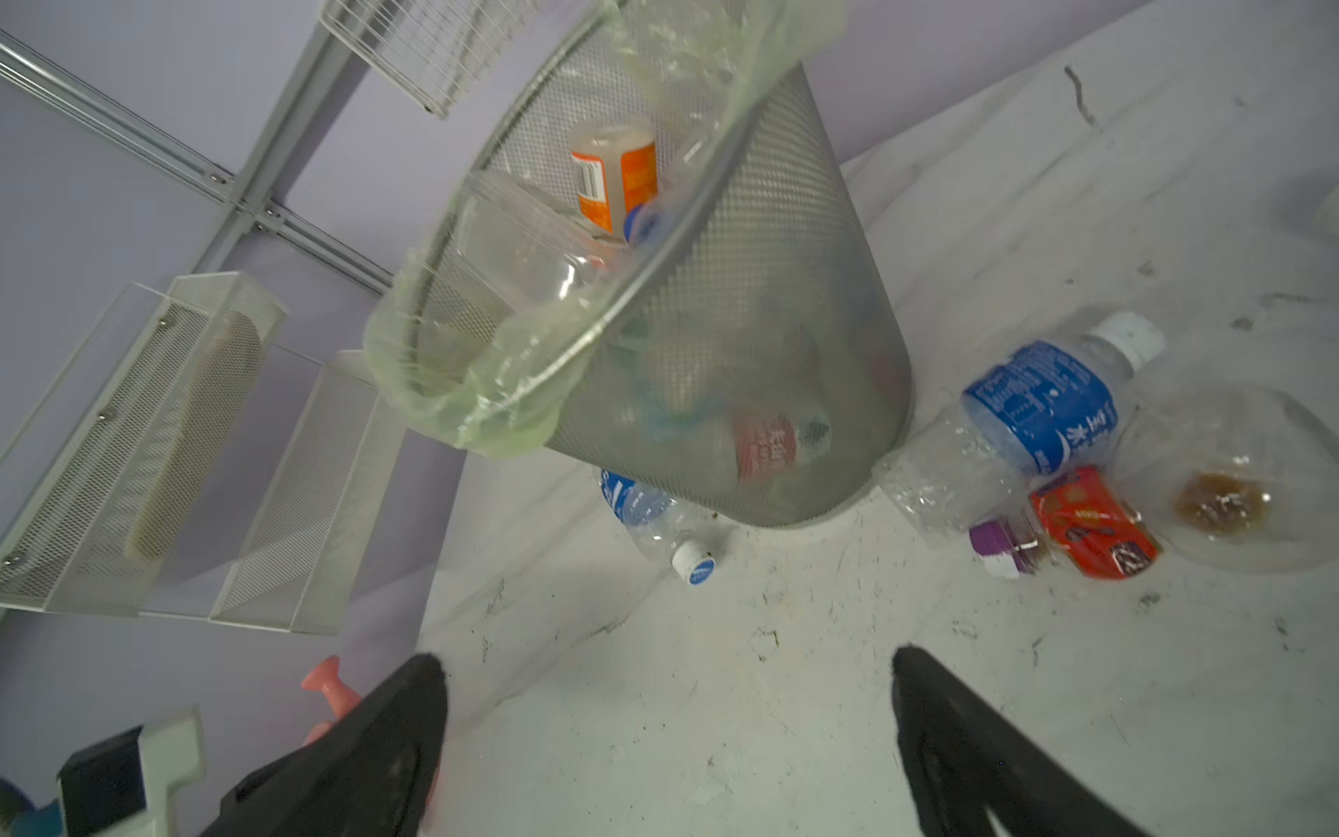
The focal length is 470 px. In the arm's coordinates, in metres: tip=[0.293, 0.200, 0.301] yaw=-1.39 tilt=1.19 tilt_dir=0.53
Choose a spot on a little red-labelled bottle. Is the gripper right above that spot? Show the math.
Little red-labelled bottle: pixel (1079, 532)
Going straight down, the gripper lands at: (971, 715)
Error right in the image ≈ 0.082 m
Error up in the image ≈ 0.069 m
Image right, in the arm's axes = (cos(yaw), sin(yaw)) = (cos(-1.39), sin(-1.39)) = (0.180, -0.984)
Image up, in the arm's axes = (-sin(yaw), cos(yaw)) = (0.984, 0.180)
Move = error right × image right + error up × image up = 0.082 × (0.180, -0.984) + 0.069 × (0.984, 0.180) = (0.083, -0.068) m
Goal = tip + move = (0.293, 0.200) + (0.083, -0.068) = (0.376, 0.132) m
Length of the move = √(0.083² + (-0.068)²) = 0.107 m
Lined up (within 0.02 m)? 0.107 ≥ 0.02, so no
